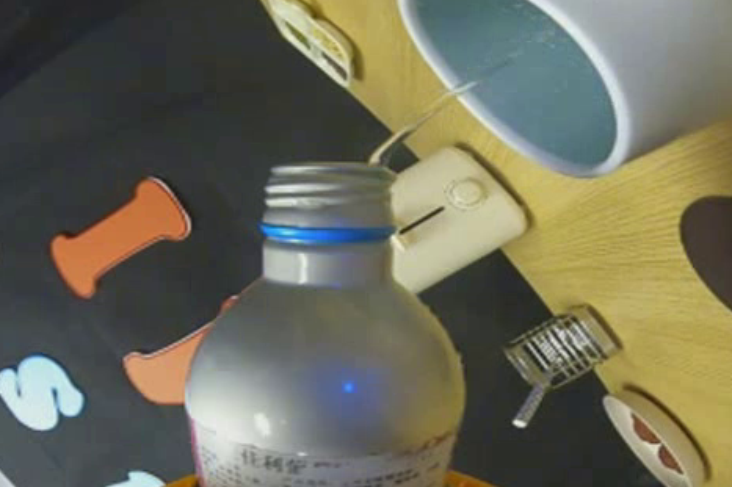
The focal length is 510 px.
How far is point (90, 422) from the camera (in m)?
0.925
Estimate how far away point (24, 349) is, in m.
0.918
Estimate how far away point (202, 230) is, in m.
0.831
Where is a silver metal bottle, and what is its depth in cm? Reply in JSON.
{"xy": [323, 376], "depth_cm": 9.7}
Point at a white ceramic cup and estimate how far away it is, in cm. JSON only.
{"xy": [623, 19], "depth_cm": 7.6}
